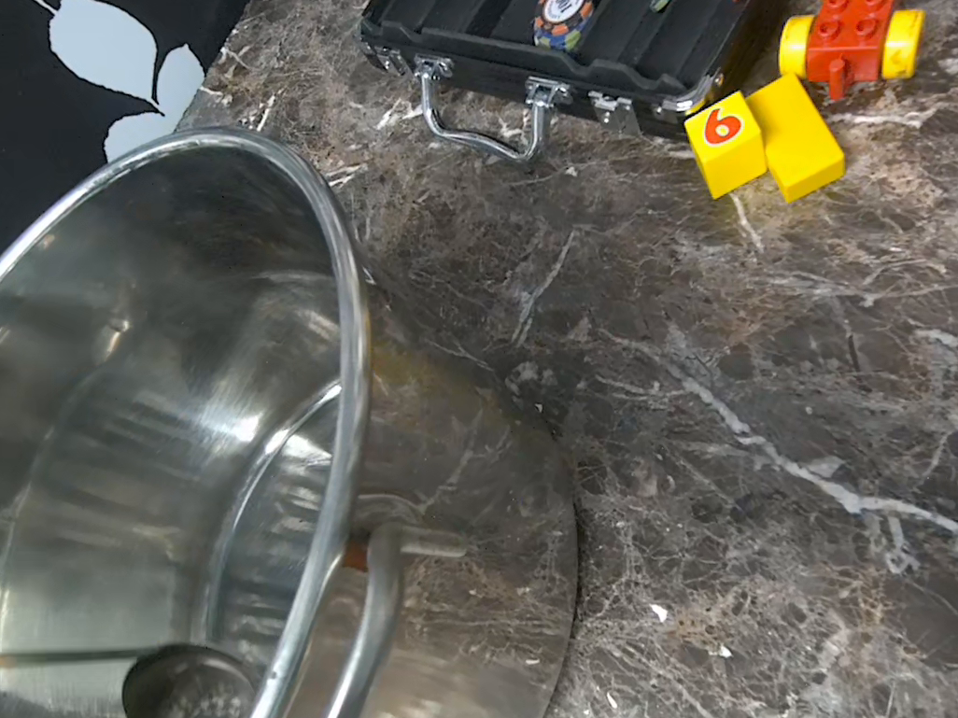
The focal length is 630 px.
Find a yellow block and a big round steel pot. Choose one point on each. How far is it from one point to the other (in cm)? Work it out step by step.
Yellow block: pixel (807, 162), depth ~ 29.7 cm
Big round steel pot: pixel (177, 411), depth ~ 32.0 cm
Offset in the image plane ~ 33.0 cm
Depth offset = 32.0 - 29.7 = 2.3 cm
Straight-line distance = sqrt(offset in the image plane**2 + depth offset**2) = sqrt(33.0**2 + 2.3**2) = 33.1 cm
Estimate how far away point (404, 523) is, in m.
0.161
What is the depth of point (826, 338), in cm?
28.0
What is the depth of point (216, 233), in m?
0.262
